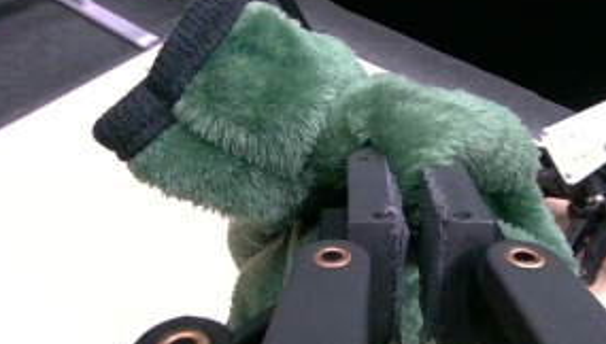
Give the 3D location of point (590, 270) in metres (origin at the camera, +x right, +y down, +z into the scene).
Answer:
(0.223, 0.078, 0.336)

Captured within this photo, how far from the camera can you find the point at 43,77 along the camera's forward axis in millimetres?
1556

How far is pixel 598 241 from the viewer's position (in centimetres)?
33.4

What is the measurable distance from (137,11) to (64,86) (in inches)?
19.10

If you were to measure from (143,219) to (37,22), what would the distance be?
5.487 feet

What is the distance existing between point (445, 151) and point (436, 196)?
0.021 meters

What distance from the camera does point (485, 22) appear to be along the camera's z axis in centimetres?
109.9

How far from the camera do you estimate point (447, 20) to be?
1.185 metres

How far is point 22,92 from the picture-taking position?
4.938 ft

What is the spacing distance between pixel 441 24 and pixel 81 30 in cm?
128.0

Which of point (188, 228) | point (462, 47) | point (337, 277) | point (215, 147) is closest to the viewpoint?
point (337, 277)

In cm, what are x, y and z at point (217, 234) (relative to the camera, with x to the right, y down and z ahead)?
(-7.0, 5.3, 40.7)

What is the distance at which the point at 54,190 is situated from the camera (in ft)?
1.415

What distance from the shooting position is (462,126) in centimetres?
10.8

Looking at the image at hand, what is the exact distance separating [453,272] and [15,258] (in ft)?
1.296

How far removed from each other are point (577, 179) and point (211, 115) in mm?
296

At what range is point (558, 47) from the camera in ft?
3.258

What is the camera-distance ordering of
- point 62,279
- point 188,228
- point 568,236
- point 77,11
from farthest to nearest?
point 77,11, point 188,228, point 62,279, point 568,236

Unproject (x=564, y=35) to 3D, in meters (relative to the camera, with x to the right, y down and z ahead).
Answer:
(0.591, -0.310, 0.967)

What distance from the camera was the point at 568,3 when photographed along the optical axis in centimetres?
92.5

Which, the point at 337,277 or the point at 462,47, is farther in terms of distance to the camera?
the point at 462,47

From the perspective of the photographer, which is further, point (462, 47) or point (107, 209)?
point (462, 47)

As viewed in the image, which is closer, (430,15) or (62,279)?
(62,279)
